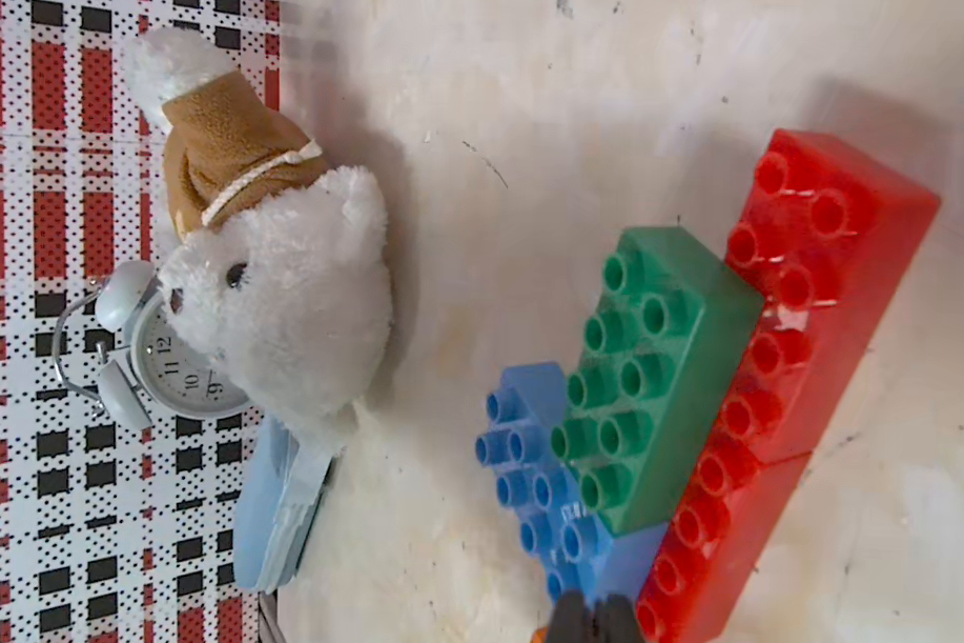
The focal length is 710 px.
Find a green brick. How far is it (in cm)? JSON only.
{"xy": [668, 329], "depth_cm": 15.0}
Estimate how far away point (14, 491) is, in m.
0.596
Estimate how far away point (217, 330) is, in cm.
36.3
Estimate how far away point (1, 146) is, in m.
0.579
